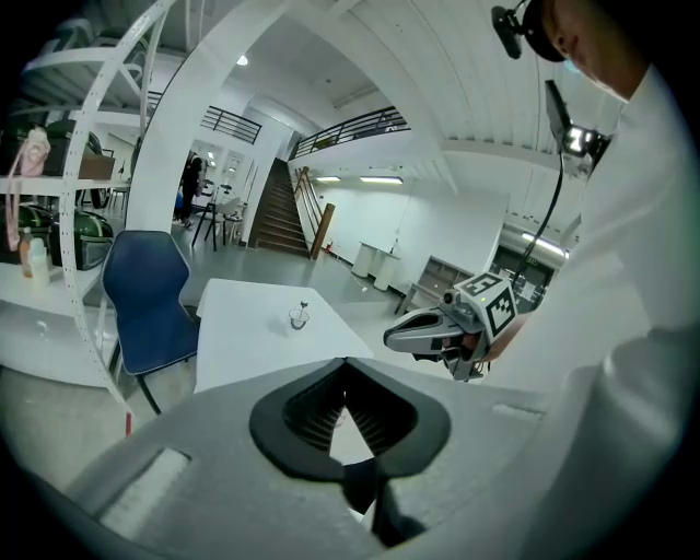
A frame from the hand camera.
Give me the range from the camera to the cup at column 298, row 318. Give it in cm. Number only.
55.8

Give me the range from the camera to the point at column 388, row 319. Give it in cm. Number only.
274.3

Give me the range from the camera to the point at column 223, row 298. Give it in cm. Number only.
61.0

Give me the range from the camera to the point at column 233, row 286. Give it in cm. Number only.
72.9

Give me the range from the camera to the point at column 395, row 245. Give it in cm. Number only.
371.5

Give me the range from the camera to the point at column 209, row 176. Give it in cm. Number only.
413.9

